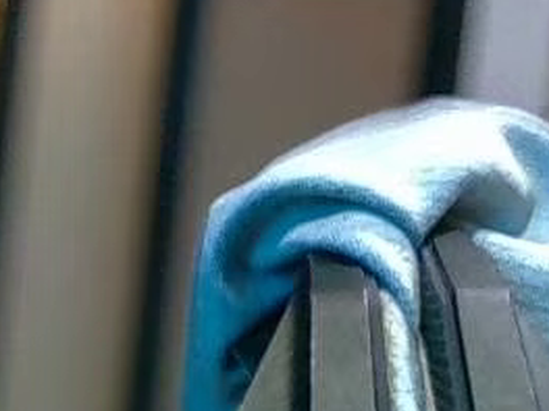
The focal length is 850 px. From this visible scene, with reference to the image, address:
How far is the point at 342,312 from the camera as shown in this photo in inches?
3.30

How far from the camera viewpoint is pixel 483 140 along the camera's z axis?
0.110 metres

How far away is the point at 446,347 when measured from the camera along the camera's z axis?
0.270 ft

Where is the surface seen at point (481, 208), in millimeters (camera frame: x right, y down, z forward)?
(27, 0, 109)

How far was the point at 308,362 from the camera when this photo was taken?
8.0 centimetres

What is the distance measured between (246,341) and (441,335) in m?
0.027

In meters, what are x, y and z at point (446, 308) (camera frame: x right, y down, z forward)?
(0.017, 0.010, 0.086)

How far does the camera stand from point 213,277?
0.099m

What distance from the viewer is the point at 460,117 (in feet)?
0.377

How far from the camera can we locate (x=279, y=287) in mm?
98

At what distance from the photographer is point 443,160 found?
10.3cm

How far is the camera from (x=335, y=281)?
8.8 centimetres

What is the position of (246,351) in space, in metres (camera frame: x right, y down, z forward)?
(-0.003, 0.017, 0.103)
